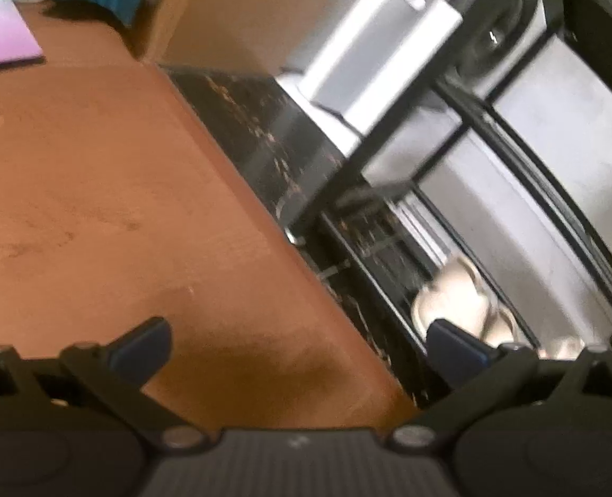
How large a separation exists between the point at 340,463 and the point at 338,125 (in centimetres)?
81.9

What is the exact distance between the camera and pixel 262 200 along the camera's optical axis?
51.1 centimetres

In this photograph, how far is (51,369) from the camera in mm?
79

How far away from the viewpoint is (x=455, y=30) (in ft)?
1.040

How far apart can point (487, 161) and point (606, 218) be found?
0.616 meters

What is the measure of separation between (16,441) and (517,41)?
5.894 feet

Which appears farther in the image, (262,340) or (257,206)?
(257,206)

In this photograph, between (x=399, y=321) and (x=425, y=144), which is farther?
(x=425, y=144)

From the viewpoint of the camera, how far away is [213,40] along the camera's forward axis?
23.47 inches

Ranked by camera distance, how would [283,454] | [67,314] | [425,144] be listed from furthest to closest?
[425,144] → [67,314] → [283,454]

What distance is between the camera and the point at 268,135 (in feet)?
2.042

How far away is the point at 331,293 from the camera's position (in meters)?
0.476

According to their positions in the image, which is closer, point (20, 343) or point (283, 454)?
point (283, 454)

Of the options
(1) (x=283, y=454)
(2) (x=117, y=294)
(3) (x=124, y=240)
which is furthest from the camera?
(3) (x=124, y=240)

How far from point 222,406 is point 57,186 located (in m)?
0.268

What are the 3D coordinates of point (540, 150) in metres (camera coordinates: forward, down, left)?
(1.461, -0.414, -1.035)

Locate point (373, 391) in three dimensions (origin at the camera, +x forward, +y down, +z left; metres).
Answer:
(0.414, 0.160, -0.076)

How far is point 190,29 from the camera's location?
21.47 inches

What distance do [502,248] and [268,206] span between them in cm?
75.7

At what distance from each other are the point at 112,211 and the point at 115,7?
14.87 inches

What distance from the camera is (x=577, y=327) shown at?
3.370 ft

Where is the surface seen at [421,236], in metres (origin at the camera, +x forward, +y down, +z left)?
(0.702, -0.021, -0.213)

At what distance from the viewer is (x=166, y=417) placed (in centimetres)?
6.6
